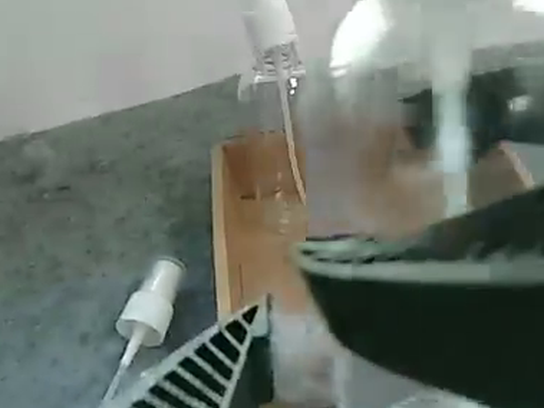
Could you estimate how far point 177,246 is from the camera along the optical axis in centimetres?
35.2

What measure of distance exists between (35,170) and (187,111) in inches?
4.18

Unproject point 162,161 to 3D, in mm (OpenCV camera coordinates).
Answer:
(-68, -27, 412)

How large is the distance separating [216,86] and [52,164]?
0.126 metres

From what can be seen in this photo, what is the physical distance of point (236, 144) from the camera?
385mm

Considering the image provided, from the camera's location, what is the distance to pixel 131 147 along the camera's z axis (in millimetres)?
428

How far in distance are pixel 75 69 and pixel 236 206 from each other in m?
0.160

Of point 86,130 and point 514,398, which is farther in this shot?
point 86,130

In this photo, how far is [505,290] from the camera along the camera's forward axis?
0.196 feet

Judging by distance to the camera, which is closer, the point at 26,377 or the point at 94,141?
the point at 26,377

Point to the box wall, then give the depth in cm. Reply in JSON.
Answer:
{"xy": [223, 220], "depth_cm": 34.1}

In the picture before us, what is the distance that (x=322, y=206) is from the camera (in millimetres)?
359

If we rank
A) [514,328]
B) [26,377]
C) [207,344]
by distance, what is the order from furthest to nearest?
[26,377], [207,344], [514,328]

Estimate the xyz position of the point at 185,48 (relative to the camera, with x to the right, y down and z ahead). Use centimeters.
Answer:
(-5.9, -10.8, 45.6)

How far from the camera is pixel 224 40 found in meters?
0.460

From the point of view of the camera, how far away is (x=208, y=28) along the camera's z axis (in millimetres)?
452

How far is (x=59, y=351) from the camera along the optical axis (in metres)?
0.308

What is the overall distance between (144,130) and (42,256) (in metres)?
0.120
